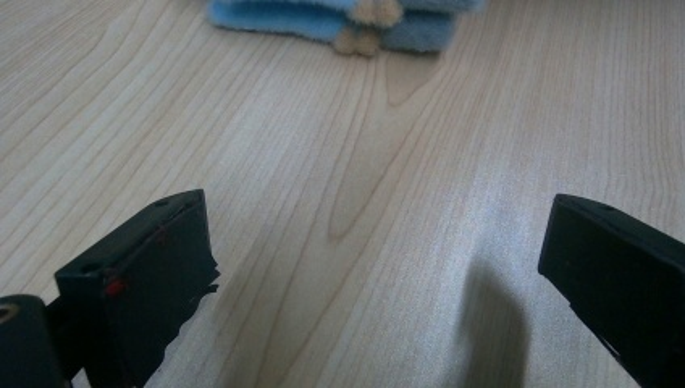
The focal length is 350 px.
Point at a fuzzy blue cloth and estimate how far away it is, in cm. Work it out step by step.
Pixel: (422, 33)
Endpoints: (211, 19), (451, 37)
Apparent size = √((451 - 211)² + (37 - 19)²) = 241 px
Actual size ≈ 10.1 cm
Depth = focal length · actual size / apparent size = 350 · 10.1 / 241 = 14.7 cm
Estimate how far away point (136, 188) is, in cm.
11.8
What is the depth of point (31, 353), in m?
0.047
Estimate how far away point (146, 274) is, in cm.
6.1
